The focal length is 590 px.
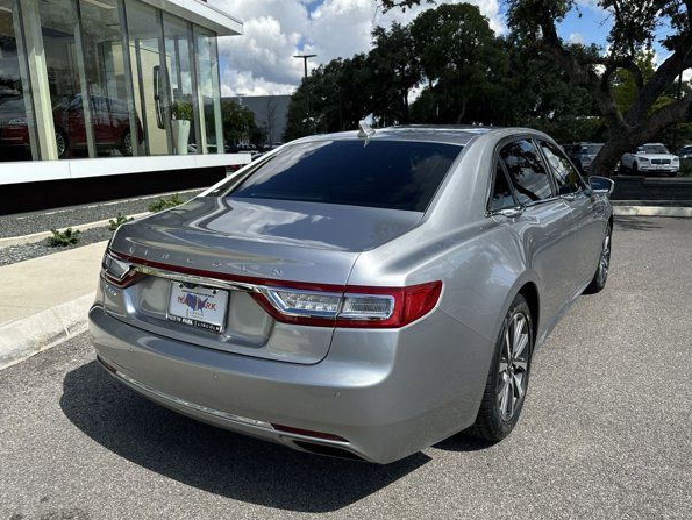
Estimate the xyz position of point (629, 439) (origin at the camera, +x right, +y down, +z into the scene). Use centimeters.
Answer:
(150, 95, 314)

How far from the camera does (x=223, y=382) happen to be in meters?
2.42

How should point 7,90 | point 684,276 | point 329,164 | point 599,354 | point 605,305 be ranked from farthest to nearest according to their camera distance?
point 7,90 → point 684,276 → point 605,305 → point 599,354 → point 329,164

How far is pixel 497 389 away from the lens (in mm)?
2912

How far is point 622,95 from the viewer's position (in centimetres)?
4195

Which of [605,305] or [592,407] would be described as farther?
[605,305]

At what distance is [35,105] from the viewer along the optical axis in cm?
1126

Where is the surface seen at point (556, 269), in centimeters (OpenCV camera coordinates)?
(137, 6, 386)

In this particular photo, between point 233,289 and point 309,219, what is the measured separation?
1.77 feet

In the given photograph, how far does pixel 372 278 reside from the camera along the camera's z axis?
228cm

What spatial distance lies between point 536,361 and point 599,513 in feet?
5.94

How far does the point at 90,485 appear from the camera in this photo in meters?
2.73

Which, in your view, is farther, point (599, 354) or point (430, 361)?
point (599, 354)

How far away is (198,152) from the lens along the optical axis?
1667 centimetres

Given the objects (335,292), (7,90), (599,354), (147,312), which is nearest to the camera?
(335,292)

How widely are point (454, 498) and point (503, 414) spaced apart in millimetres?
578

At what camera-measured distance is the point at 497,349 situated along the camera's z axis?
2831 mm

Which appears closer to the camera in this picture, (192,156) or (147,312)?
(147,312)

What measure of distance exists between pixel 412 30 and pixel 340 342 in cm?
4465

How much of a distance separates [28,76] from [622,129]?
43.5ft

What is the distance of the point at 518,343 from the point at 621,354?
1.62m

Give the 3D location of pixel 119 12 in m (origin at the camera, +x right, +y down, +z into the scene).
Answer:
(-5.16, -5.63, 13.55)

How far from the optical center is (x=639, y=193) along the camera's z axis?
607 inches
